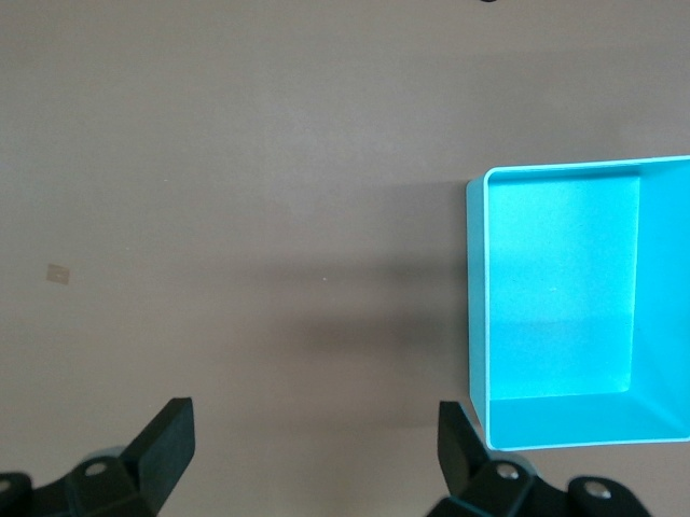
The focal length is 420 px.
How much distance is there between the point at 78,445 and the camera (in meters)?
0.589

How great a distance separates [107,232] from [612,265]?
0.665 meters

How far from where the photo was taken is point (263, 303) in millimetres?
556

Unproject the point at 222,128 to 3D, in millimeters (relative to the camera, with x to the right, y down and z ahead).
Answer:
(-157, -166, 523)

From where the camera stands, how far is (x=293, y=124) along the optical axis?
20.54 inches

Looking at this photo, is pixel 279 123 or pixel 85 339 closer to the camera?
pixel 279 123

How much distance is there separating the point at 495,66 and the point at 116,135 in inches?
18.95

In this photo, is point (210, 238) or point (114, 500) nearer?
point (114, 500)

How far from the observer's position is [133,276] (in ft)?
1.809

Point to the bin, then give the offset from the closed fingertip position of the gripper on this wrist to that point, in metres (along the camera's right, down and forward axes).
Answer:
[477, 312], offset (0.166, 0.004, 0.336)

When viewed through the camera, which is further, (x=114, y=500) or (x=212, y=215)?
(x=212, y=215)

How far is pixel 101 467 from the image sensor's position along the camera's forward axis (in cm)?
10.8

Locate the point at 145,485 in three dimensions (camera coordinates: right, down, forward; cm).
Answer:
(-5.6, 6.3, 11.5)

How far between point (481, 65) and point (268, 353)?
1.511 ft

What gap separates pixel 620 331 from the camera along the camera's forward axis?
0.558 m

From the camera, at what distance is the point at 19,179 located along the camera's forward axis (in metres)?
0.533

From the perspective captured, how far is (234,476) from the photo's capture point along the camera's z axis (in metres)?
0.596

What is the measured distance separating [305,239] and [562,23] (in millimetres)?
413
